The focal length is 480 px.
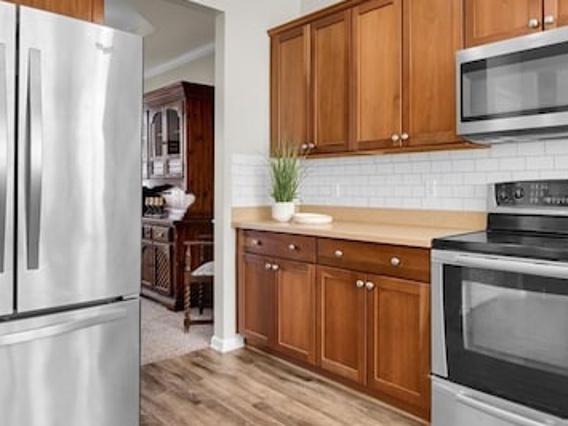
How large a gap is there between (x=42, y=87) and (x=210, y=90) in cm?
351

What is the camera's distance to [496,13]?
2.32 meters

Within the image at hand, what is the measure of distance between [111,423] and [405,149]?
205 centimetres

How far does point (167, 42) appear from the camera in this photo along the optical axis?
5.38m

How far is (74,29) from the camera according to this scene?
6.36 feet

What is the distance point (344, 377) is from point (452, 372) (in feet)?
2.49

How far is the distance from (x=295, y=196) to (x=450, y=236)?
1429 mm

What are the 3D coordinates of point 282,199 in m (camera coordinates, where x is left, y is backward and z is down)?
(0.00, -3.51, -0.10)

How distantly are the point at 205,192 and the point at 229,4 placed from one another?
2.27 m

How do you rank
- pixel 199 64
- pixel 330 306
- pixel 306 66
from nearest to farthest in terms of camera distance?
pixel 330 306
pixel 306 66
pixel 199 64

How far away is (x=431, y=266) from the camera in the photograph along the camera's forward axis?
7.53ft

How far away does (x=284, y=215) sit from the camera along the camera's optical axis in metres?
3.50

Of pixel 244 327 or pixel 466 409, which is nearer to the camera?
pixel 466 409

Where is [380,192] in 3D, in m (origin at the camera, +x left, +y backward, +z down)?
(-0.68, -3.36, -0.15)

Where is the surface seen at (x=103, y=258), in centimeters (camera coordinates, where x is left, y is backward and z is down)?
(73, -205, 18)

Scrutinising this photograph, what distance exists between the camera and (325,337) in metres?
2.91

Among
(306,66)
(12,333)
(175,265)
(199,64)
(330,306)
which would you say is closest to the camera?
(12,333)

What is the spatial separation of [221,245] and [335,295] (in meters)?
1.09

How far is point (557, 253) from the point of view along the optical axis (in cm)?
182

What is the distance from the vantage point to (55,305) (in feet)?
6.36

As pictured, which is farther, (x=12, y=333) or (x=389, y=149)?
(x=389, y=149)

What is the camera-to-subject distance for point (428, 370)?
7.74ft

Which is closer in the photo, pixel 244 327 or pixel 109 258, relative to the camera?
pixel 109 258
